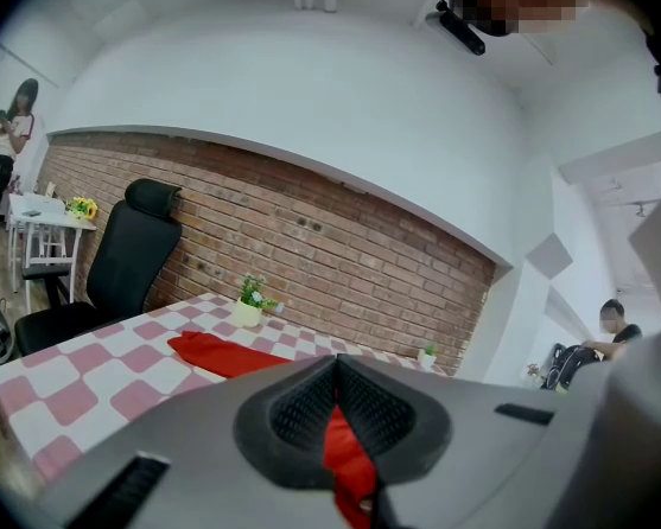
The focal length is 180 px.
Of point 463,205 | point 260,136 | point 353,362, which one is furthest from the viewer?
point 463,205

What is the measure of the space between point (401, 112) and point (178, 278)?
1.325 meters

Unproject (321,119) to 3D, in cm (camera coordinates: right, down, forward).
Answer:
(-4.0, -60.8, 63.5)

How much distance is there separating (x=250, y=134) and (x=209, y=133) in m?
0.216

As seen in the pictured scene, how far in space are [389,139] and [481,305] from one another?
102.7cm

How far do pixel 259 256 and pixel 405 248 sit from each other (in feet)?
2.201

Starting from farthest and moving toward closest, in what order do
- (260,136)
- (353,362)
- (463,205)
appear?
1. (463,205)
2. (260,136)
3. (353,362)

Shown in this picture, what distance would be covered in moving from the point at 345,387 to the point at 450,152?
1.023 m

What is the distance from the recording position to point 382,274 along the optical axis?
2.655 ft

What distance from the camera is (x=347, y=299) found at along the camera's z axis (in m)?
0.797

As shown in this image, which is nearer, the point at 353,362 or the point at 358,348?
the point at 353,362

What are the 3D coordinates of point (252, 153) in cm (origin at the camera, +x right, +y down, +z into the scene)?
(-37.3, -53.2, 74.6)

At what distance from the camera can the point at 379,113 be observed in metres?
0.655

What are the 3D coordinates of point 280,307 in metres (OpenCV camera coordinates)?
(-0.168, 0.146, 0.584)

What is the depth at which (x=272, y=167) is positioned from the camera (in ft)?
2.483

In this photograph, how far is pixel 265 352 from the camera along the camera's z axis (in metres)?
0.456

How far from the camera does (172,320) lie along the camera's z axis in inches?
15.82

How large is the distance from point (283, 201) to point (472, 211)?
2.898 ft

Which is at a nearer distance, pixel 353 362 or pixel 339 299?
pixel 353 362

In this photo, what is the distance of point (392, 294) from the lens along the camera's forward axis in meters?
0.815

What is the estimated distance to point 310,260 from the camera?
0.781 meters

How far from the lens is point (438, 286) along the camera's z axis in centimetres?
83.6

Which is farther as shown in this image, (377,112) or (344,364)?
(377,112)
